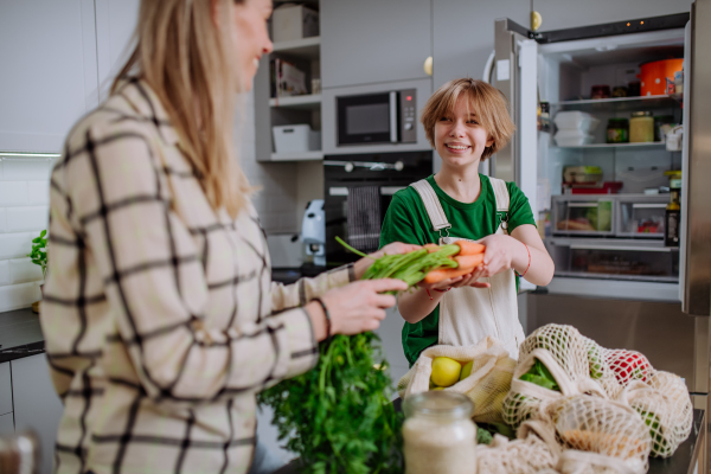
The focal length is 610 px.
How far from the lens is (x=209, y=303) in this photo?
29.7 inches

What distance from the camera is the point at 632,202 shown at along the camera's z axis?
2.81 m

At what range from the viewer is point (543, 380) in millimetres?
1084

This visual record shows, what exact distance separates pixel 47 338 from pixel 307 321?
328 millimetres

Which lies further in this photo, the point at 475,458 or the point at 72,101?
the point at 72,101

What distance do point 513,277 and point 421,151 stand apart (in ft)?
5.73

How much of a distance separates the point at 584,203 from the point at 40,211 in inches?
96.1

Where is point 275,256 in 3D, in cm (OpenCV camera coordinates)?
(-49, 12, 376)

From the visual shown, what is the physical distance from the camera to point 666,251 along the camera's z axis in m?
2.76

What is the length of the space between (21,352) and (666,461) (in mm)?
1820

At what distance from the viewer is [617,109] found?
9.48 ft

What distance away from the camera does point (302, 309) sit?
0.80 meters

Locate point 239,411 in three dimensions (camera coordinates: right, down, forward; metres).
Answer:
(-0.15, 0.23, 0.82)

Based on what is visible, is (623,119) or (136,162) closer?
(136,162)

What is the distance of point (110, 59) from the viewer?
2412 millimetres

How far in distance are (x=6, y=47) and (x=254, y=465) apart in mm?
1743

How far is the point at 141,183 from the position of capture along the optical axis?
0.67 metres

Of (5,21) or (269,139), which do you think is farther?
(269,139)

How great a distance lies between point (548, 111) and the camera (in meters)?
2.79

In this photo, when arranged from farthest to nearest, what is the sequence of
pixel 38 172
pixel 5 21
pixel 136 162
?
pixel 38 172, pixel 5 21, pixel 136 162

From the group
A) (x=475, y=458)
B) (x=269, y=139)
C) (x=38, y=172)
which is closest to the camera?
(x=475, y=458)

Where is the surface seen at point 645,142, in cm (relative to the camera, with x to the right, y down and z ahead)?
(131, -42, 274)

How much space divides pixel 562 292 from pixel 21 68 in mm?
2374
